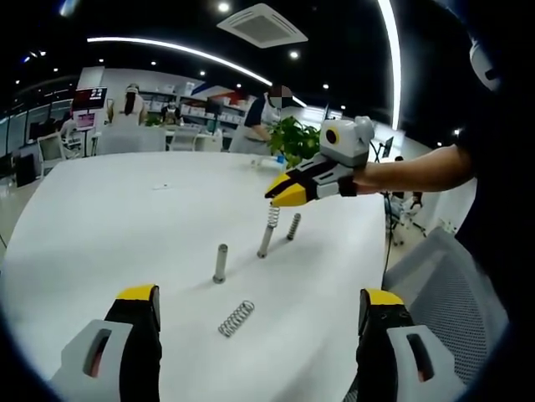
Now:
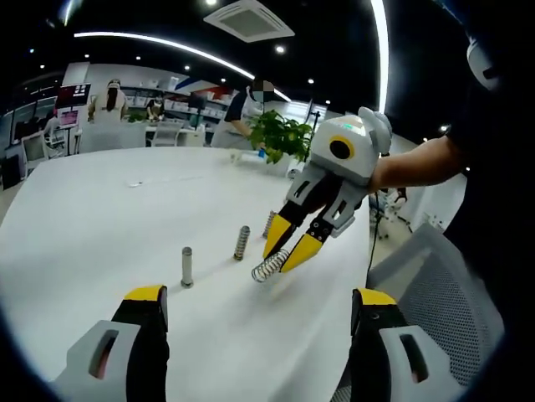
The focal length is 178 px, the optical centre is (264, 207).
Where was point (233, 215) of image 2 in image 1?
[254, 218]
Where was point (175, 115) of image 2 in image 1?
[192, 120]
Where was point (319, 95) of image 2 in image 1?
[335, 100]
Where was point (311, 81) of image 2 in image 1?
[326, 86]
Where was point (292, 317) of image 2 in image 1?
[313, 312]
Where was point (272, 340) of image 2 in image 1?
[295, 332]
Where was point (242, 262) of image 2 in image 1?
[265, 260]
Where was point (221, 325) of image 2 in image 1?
[248, 317]
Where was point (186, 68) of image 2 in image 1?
[202, 73]
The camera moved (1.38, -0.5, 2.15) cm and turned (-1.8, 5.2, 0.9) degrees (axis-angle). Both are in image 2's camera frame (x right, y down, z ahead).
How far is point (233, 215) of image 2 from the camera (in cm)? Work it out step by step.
Match in image 1: (254, 218)
Lens distortion: small
With the camera's turn undone = (254, 218) rotated by (1.8, -5.2, -0.9) degrees = (238, 213)
Shift in x = 238 - 233 = 5 px, too small to triangulate
Estimated depth ≈ 39.6 cm
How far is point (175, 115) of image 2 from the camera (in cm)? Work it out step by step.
Match in image 1: (192, 120)
Lens distortion: too large to triangulate
Estimated depth ≈ 396.9 cm
